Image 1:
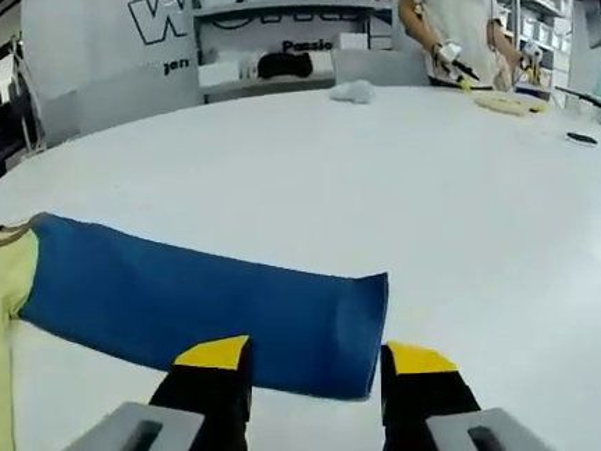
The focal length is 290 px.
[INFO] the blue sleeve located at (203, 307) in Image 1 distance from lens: 19.2 centimeters
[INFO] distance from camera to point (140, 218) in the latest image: 30.2 centimeters
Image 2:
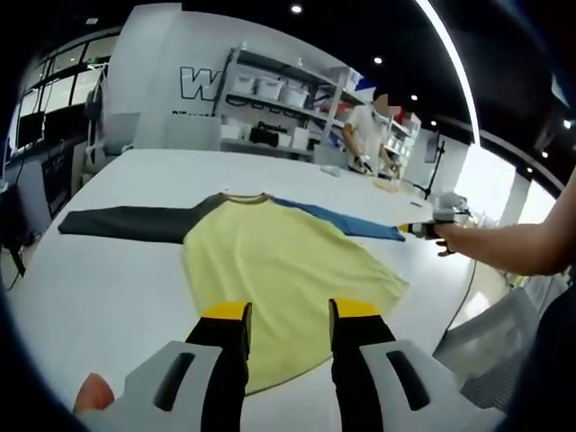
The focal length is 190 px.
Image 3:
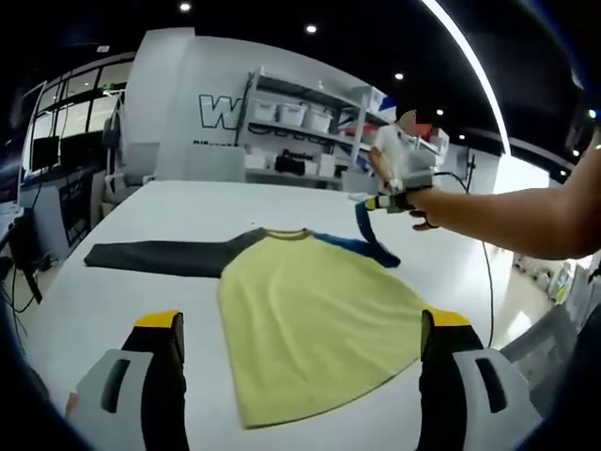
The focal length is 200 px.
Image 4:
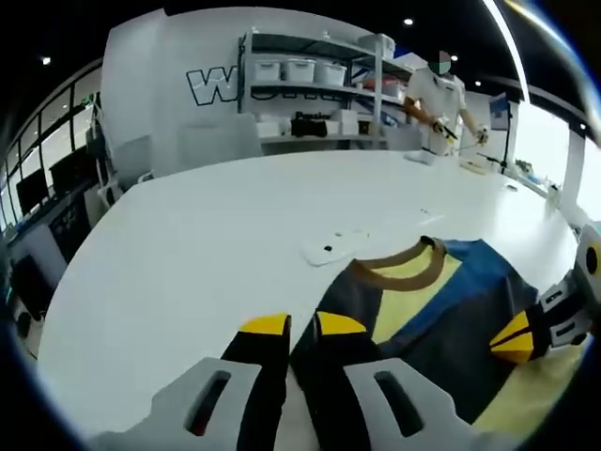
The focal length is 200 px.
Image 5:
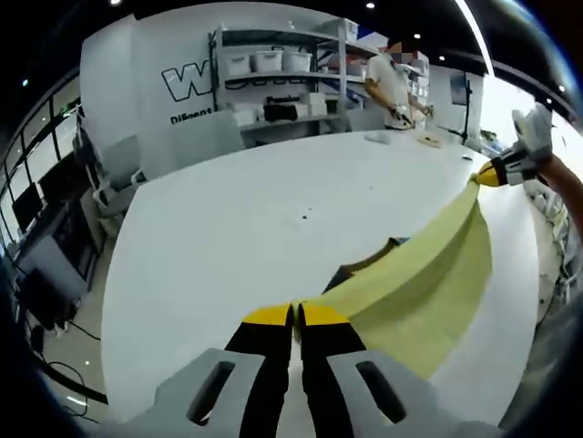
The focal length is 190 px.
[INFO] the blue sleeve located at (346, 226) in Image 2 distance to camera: 50.2 centimeters
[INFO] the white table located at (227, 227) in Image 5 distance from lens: 38.8 centimeters
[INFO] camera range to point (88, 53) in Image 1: 161.6 centimeters
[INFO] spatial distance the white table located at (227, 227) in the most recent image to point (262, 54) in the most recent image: 191.6 centimeters
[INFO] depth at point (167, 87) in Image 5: 146.0 centimeters
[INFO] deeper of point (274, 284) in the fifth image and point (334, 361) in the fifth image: Point (274, 284) in the fifth image
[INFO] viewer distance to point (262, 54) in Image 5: 137.3 centimeters
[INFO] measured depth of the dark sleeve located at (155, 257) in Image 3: 29.2 centimeters
